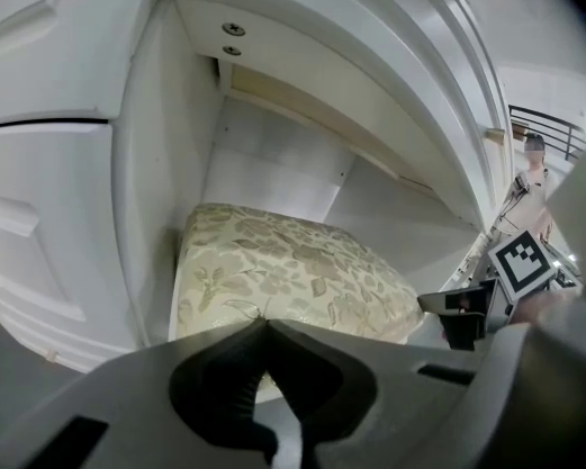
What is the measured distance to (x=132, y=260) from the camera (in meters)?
0.091

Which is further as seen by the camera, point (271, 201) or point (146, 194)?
point (271, 201)

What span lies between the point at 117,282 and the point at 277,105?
38.2cm

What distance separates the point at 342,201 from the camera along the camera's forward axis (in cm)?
78.0

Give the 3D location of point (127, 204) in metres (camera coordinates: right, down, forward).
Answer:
(-0.102, -0.020, 0.076)

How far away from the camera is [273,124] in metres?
0.558

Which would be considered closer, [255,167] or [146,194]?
[146,194]

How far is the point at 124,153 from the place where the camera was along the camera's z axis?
6.0 cm

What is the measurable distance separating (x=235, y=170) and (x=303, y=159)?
10.82 inches

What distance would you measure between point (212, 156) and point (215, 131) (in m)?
0.095

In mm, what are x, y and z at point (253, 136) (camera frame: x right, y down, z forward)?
(-135, -359, 559)

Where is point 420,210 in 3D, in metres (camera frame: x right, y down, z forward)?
(0.382, -0.071, 0.459)

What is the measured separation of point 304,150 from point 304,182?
0.453ft

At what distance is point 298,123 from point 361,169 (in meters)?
0.326

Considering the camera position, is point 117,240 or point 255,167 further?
point 255,167

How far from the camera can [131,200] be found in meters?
0.079

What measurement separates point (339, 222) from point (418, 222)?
1.178ft

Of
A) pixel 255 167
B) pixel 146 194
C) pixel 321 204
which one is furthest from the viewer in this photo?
pixel 321 204

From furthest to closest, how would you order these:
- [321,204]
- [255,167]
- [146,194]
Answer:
[321,204], [255,167], [146,194]

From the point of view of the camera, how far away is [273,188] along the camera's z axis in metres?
0.697

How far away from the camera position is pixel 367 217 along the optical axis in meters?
0.644

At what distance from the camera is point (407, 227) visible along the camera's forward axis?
49.0 centimetres

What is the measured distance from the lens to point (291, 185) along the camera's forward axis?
2.346ft
